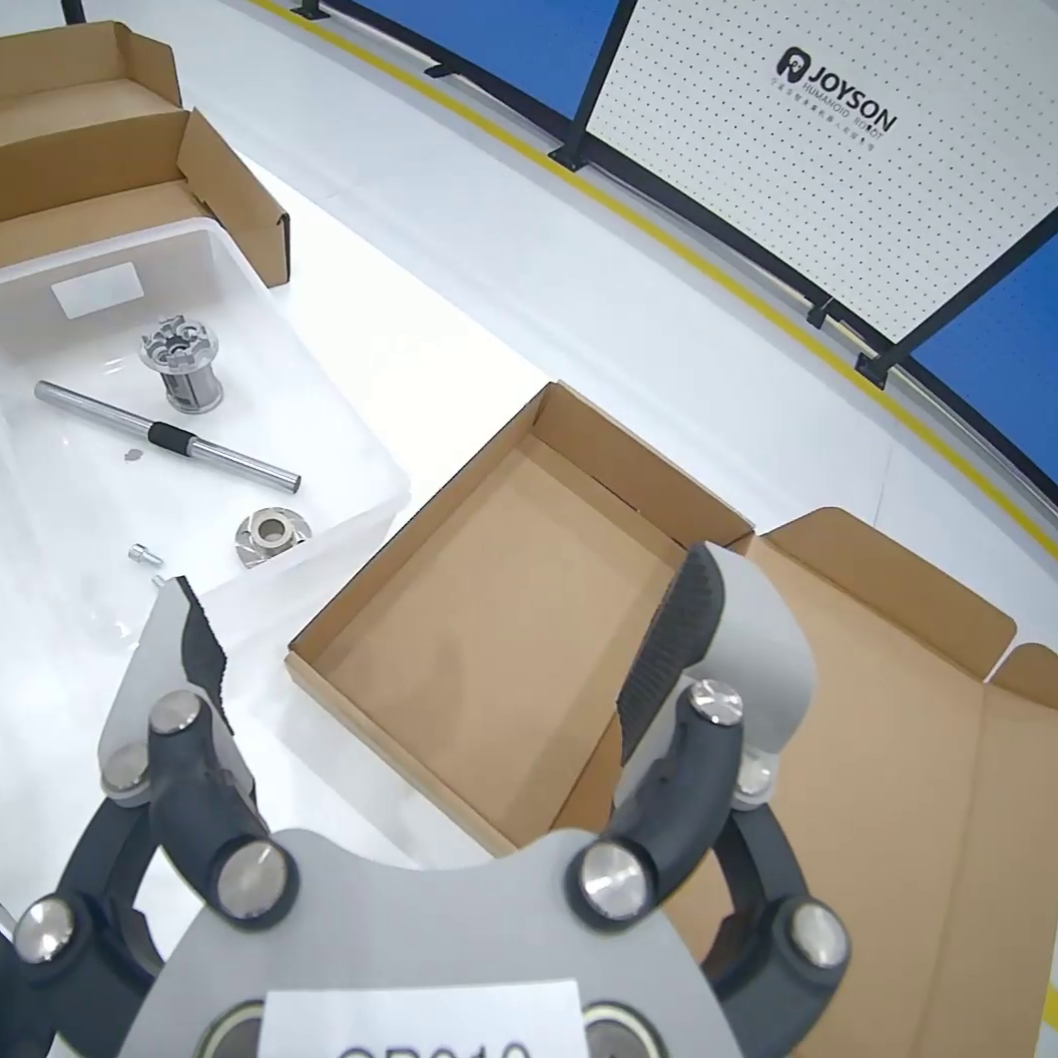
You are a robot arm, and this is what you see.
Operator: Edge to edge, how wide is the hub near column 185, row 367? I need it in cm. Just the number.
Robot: 5.3
